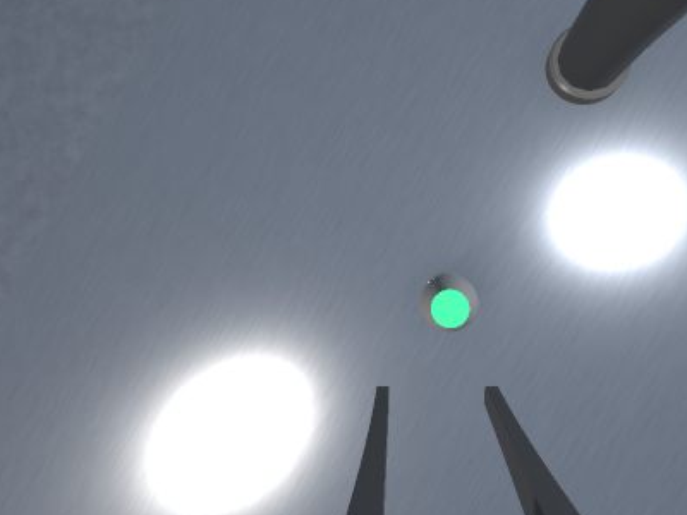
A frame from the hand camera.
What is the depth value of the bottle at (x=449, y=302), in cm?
Its depth is about 30.2 cm.
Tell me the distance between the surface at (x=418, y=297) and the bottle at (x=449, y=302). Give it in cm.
Approximately 16.8 cm.
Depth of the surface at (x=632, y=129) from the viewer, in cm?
About 40.9 cm from the camera.
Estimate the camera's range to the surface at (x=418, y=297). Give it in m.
Maybe 0.469 m.
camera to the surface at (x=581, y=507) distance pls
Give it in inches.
Close to 16.4 in.
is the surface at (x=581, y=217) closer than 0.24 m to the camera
no
